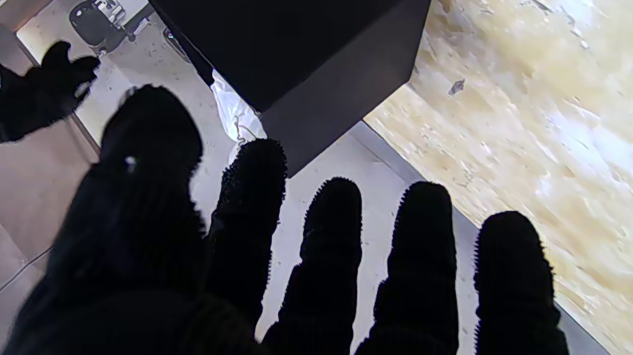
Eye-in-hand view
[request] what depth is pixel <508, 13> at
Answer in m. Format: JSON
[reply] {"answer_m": 0.259}
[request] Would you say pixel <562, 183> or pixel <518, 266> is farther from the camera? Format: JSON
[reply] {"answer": "pixel <562, 183>"}
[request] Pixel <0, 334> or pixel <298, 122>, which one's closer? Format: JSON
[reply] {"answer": "pixel <298, 122>"}
